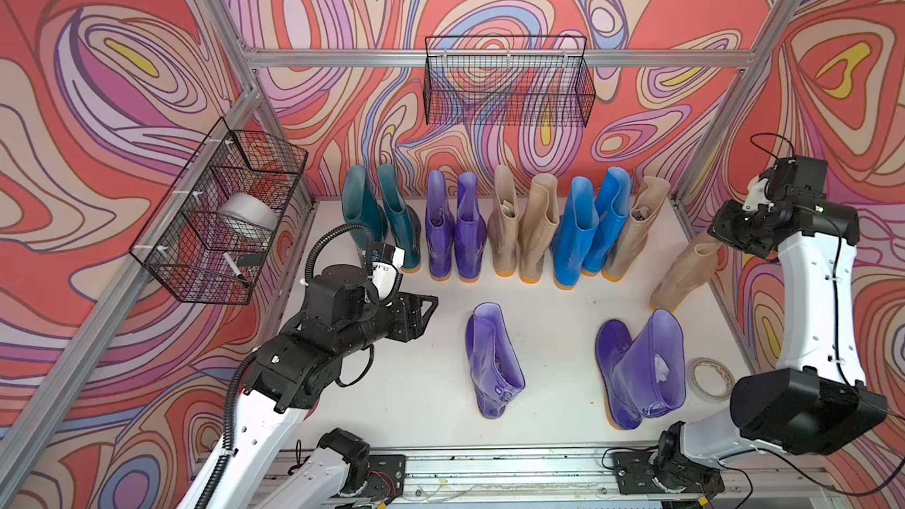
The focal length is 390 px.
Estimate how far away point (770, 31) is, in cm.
85.8
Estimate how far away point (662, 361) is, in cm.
68.4
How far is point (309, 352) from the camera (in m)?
0.452
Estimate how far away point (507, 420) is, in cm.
82.2
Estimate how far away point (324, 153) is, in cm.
113.6
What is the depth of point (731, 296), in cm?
103.5
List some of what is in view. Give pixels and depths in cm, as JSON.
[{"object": "purple boot", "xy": [500, 376], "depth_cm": 60.6}, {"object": "white tape roll in basket", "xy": [243, 206], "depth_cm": 75.6}]
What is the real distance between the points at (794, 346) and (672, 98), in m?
0.763
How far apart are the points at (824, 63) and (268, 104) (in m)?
1.218
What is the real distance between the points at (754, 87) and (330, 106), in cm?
106.2
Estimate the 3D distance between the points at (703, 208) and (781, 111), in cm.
35.9
